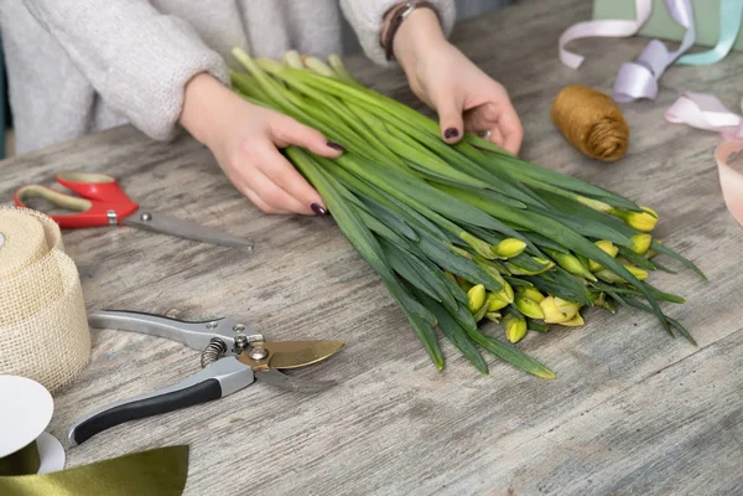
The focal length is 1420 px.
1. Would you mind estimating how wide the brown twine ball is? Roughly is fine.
about 5 centimeters
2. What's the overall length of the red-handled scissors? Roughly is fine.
about 18 centimeters
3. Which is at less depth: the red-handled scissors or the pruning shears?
the pruning shears
